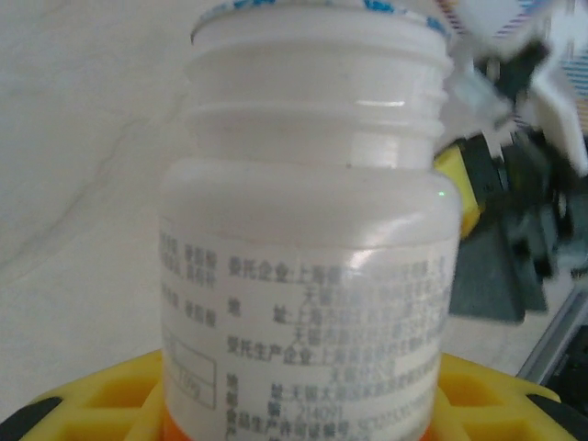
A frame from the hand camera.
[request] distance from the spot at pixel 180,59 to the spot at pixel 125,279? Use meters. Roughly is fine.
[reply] 0.23 m
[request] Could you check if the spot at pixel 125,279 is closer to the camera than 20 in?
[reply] yes
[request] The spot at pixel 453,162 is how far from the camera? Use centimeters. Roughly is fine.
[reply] 23 cm
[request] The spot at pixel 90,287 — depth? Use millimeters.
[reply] 264 mm
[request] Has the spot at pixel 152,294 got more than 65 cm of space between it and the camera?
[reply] no
